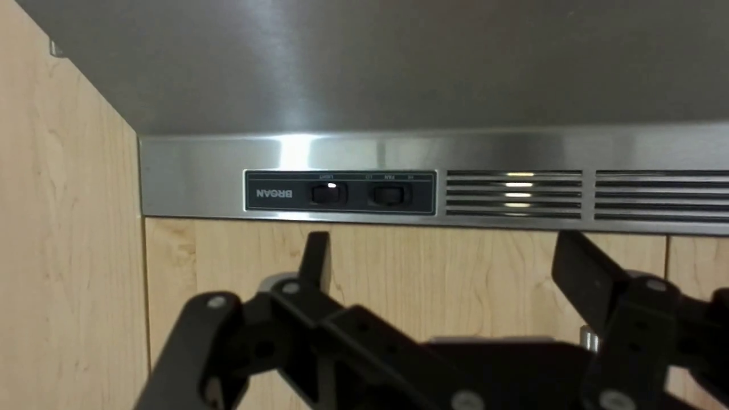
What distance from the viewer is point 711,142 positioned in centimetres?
23.4

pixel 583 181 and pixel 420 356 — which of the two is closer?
pixel 420 356

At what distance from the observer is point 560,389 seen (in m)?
0.082

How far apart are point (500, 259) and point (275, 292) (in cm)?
19.8

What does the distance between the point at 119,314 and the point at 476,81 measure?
0.351m

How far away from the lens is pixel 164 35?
207 mm

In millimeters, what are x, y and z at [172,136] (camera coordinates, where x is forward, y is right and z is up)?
(334, -155, 55)

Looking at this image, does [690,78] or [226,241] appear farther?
[226,241]

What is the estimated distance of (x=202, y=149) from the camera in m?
0.330

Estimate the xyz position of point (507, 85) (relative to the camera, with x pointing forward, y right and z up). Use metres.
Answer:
(0.217, 0.073, 0.063)

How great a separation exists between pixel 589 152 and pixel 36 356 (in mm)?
502

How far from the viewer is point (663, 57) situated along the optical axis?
188 millimetres

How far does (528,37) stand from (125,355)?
39.6 cm

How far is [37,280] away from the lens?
390mm

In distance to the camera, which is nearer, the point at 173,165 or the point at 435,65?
the point at 435,65

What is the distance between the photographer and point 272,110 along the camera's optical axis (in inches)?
10.81

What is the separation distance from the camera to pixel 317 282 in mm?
124

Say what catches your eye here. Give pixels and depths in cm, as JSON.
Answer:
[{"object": "steel range hood", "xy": [456, 85], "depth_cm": 22.3}, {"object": "dark control panel", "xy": [357, 195], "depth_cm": 29.6}, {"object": "fan switch", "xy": [389, 196], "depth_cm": 28.8}, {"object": "small light switch", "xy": [326, 195], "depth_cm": 30.3}]
